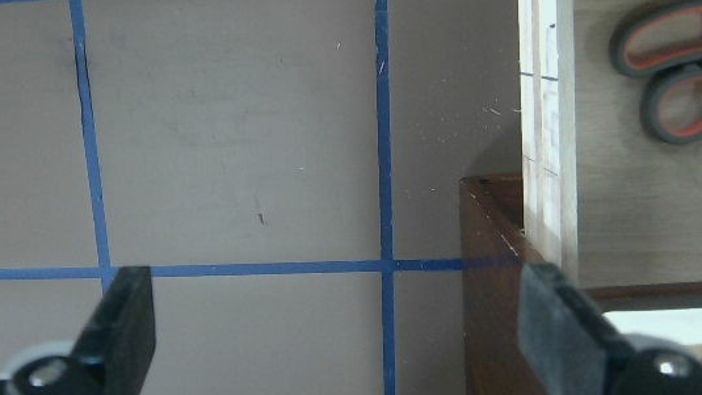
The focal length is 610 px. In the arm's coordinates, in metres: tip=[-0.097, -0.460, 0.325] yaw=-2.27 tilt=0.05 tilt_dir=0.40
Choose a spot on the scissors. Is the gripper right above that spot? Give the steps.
Scissors: pixel (656, 45)
Where the gripper would land: (335, 94)
Error right in the picture: about 0.179 m
Error up in the picture: about 0.043 m
Picture right, in the arm's axes = (cos(yaw), sin(yaw)) = (cos(-2.27), sin(-2.27)) = (-0.644, -0.765)
Picture up, in the arm's axes = (-sin(yaw), cos(yaw)) = (0.765, -0.644)
Move = error right * picture right + error up * picture up = 0.179 * (-0.644, -0.765) + 0.043 * (0.765, -0.644) = (-0.082, -0.165) m
New position = tip + move = (-0.097, -0.460) + (-0.082, -0.165) = (-0.179, -0.625) m
Length of the move = sqrt((-0.082)^2 + (-0.165)^2) = 0.184 m
Lined up (within 0.02 m)? 0.184 >= 0.02, so no
